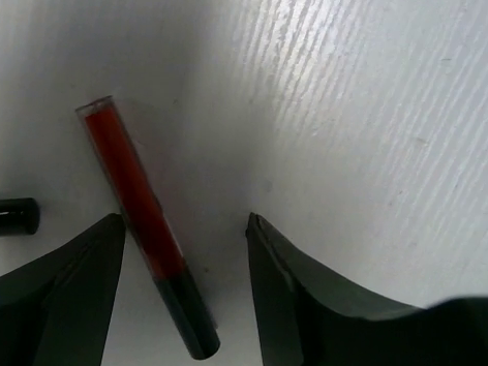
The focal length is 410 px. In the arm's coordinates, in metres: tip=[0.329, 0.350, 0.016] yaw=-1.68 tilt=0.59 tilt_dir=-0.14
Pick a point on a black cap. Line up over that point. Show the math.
Black cap: pixel (5, 217)
Spot straight below the gripper: (184, 222)
Gap right in the image ~ -0.062 m
Gap up in the image ~ 0.005 m
Image right, in the arm's axes = (cos(yaw), sin(yaw)) = (cos(-1.68), sin(-1.68)) = (-0.109, -0.994)
Image up, in the arm's axes = (-sin(yaw), cos(yaw)) = (0.994, -0.109)
Move = gap right * image right + gap up * image up = -0.062 * (-0.109, -0.994) + 0.005 * (0.994, -0.109) = (0.012, 0.061) m
Target = tip + move = (0.329, 0.350) + (0.012, 0.061) = (0.341, 0.411) m
Length of the move = sqrt(0.012**2 + 0.061**2) = 0.062 m
Already lined up (within 0.02 m)? 0.062 >= 0.02, so no
